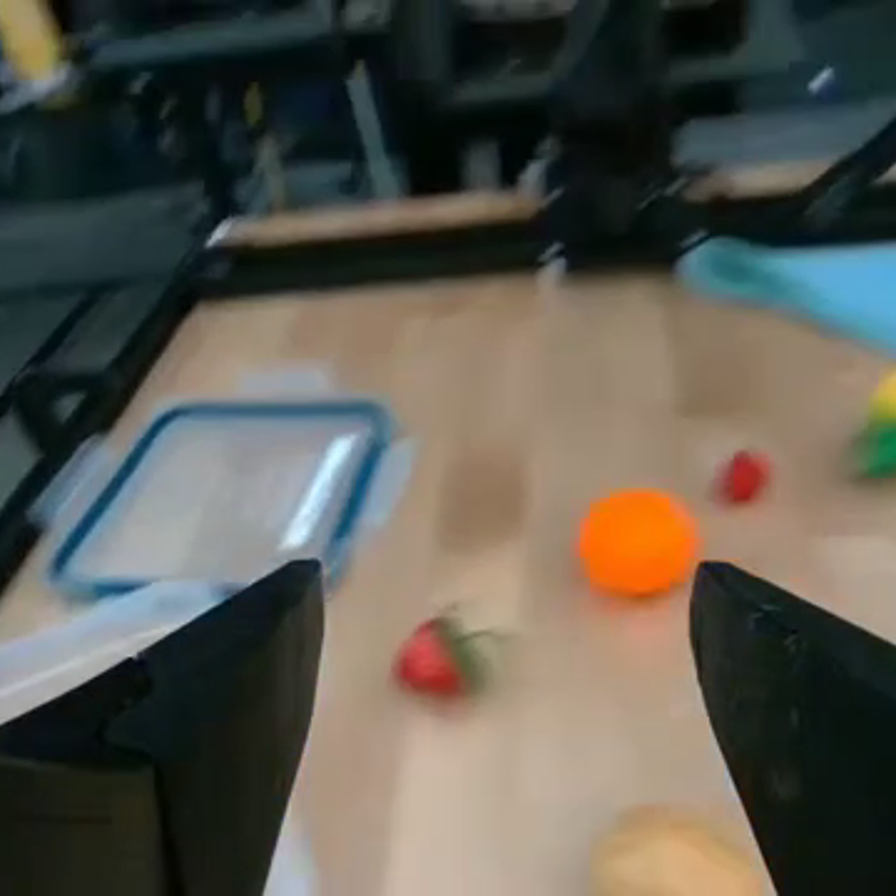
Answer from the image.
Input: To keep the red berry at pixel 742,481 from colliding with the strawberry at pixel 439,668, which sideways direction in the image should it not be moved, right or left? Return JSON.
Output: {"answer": "left"}
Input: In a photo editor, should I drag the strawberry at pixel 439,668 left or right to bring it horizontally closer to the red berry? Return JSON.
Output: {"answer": "right"}
